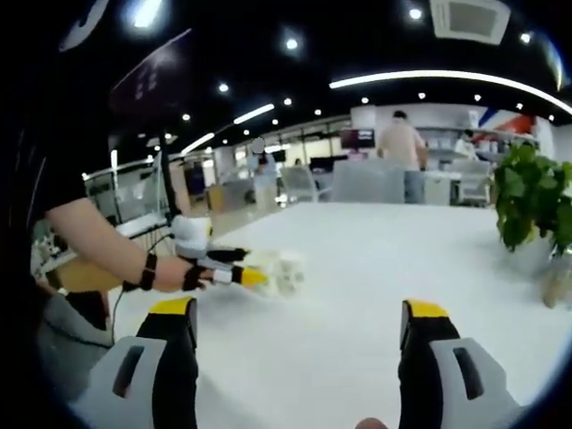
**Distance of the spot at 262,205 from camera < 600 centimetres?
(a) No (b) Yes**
b

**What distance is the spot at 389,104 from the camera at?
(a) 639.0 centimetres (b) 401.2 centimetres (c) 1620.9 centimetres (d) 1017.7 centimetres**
b

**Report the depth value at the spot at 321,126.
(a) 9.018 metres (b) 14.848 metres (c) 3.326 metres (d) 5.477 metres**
d

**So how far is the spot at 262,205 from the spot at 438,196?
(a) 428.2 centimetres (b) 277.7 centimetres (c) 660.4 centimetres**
b

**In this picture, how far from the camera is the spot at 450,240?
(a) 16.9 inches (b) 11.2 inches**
a

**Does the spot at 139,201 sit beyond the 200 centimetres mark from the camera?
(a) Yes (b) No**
a

